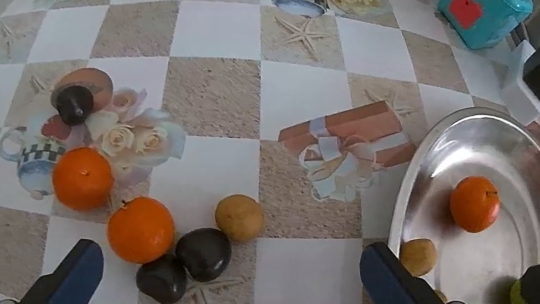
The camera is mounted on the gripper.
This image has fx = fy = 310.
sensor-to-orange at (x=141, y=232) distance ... 146 millimetres.
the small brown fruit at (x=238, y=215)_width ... 26 millimetres.
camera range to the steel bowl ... 165 millimetres.
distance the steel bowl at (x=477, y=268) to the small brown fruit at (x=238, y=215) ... 189 millimetres.
